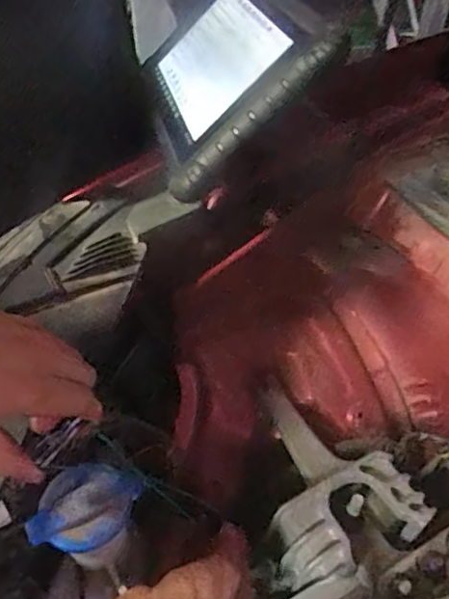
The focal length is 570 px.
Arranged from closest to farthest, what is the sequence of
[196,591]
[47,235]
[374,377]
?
[196,591], [47,235], [374,377]

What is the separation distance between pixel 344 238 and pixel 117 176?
23.8cm

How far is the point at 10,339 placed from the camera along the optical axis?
0.329 m

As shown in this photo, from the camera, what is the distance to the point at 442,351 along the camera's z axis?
57.3 centimetres

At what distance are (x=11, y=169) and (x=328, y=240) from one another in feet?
1.060

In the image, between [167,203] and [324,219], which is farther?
[324,219]

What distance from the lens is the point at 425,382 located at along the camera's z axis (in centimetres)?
60.3

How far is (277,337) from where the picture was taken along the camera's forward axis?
1.971 ft

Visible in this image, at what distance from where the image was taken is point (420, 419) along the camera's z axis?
63.9 centimetres

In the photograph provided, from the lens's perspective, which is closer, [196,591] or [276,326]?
[196,591]

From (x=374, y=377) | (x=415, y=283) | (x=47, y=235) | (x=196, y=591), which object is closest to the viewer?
(x=196, y=591)

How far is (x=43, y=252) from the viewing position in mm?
464

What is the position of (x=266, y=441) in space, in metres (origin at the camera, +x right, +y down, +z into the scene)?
(0.044, 0.150, 0.601)

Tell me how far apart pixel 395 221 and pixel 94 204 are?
0.970 ft

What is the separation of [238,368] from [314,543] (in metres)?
0.185

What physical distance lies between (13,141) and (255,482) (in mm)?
416

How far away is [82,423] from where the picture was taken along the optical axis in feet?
1.257

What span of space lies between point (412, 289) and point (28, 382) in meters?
0.390

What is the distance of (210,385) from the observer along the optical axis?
58.8 cm

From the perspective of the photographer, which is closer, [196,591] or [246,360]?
[196,591]

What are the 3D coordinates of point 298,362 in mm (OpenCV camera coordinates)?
(79, 67, 608)

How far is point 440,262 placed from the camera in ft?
1.786

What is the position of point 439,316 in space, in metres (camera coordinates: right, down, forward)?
(0.212, 0.017, 0.559)
